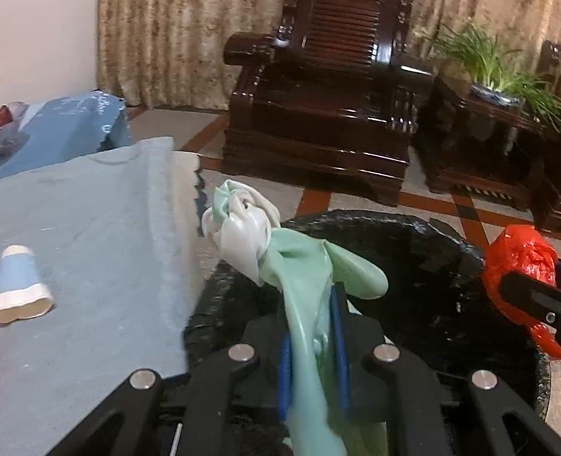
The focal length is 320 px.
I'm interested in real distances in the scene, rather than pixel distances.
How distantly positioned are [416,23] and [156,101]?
1.879 m

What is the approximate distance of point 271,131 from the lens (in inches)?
50.08

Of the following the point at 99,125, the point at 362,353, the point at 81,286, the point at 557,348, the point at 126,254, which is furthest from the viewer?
the point at 99,125

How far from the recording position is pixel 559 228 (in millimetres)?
1203

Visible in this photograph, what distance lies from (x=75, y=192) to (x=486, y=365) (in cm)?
59.9

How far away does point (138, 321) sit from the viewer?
0.873ft

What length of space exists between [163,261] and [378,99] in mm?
1419

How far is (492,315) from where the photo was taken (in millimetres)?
293

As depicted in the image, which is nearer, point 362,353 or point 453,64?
point 362,353

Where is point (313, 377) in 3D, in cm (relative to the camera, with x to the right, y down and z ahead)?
(0.9, 4.3, 8.5)

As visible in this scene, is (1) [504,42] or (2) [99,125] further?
(1) [504,42]

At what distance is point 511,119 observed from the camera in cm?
111.0

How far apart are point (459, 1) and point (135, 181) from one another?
1.887 m

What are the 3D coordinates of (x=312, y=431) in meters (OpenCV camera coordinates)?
(0.008, 0.058, 0.078)

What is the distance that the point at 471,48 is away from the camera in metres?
1.157

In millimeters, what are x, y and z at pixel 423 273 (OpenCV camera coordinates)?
(174, 57, 360)

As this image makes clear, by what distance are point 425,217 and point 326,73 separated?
0.928 m

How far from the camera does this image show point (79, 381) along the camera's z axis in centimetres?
21.5

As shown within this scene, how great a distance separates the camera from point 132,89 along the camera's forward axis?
6.960ft

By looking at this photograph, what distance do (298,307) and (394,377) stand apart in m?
0.041

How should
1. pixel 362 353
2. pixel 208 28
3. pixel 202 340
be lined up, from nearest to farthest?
1. pixel 362 353
2. pixel 202 340
3. pixel 208 28

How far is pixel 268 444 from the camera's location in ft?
0.594

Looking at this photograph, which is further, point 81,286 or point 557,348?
point 81,286
